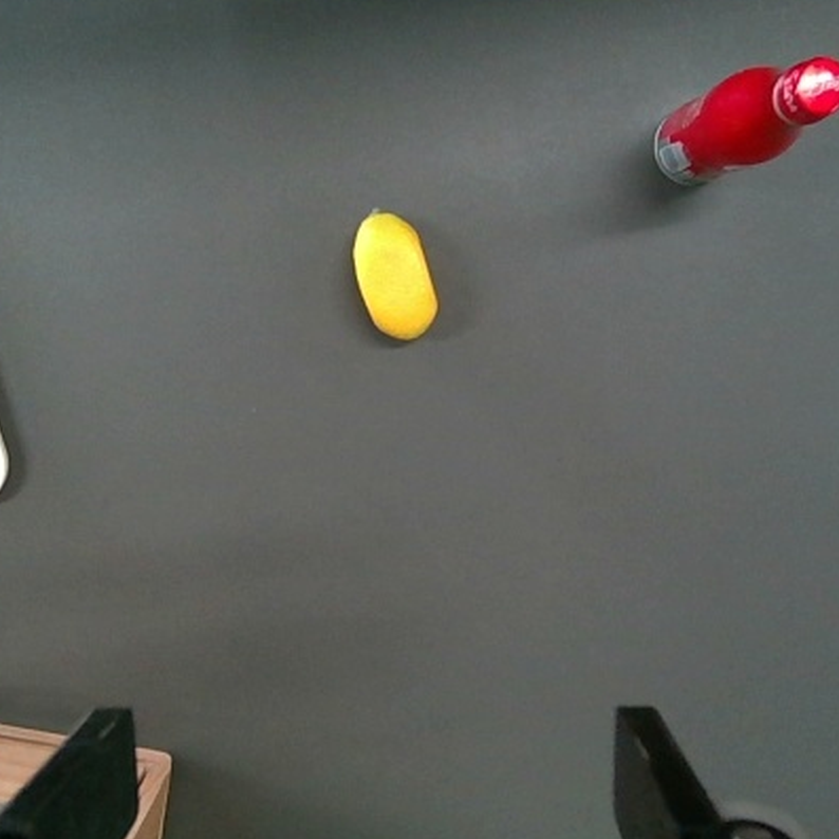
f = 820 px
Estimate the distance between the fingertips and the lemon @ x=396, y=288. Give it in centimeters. 40.2cm
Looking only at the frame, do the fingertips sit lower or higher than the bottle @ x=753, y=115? lower
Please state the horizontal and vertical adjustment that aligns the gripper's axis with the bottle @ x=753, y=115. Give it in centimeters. right by 18.1cm, up by 18.7cm
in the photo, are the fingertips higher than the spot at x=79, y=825 yes
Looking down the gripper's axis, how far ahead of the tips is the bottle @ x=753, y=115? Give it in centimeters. 28.9cm
